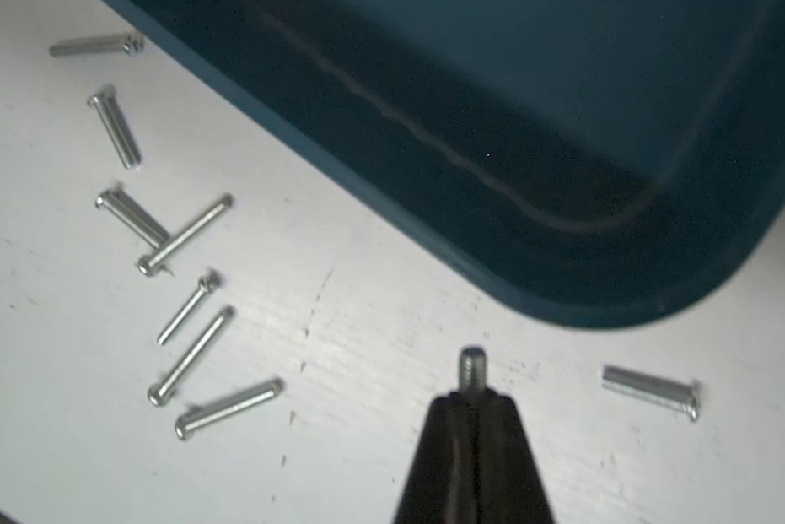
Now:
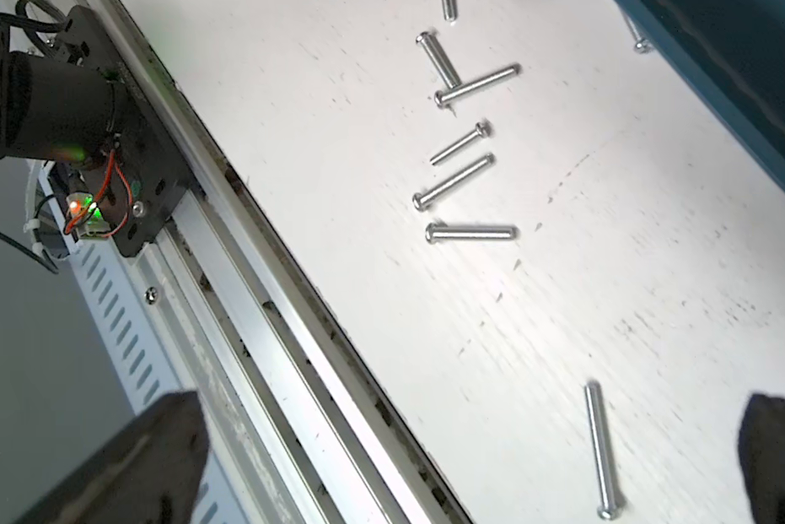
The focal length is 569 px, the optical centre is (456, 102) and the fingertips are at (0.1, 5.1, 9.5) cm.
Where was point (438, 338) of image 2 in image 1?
out of view
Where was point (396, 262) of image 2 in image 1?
[154, 473]
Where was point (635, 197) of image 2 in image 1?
[390, 298]
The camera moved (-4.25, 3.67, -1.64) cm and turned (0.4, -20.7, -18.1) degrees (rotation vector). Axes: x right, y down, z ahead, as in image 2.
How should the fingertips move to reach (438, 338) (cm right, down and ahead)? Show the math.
Same point in image 1: out of view, so can't triangulate
Depth ≈ 26.6 cm
Right of the camera ≈ -0.9 cm
Down from the camera ≈ 10.3 cm
From the fingertips = (right, down, depth) − fingertips = (-0.9, 10.3, 26.6) − (0.1, 5.1, 9.5) = (-1.0, 5.2, 17.1) cm
If I closed now, would that point be between the fingertips? no
